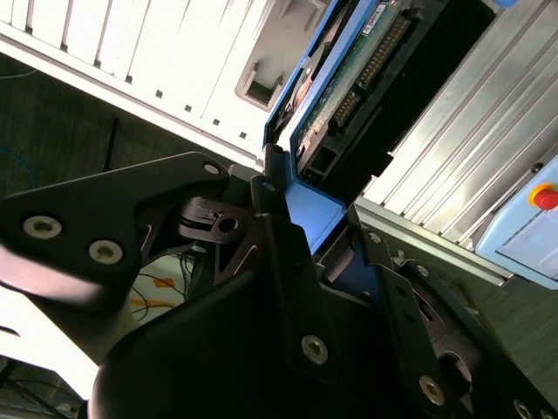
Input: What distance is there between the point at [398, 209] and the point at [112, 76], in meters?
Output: They're about 0.446 m apart.
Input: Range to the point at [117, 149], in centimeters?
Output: The point at [117, 149] sits about 135.4 cm away.
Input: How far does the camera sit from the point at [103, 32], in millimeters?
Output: 405 mm from the camera.
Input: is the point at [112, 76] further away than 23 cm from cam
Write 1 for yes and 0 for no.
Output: 1
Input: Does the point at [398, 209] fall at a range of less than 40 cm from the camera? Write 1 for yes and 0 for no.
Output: 0
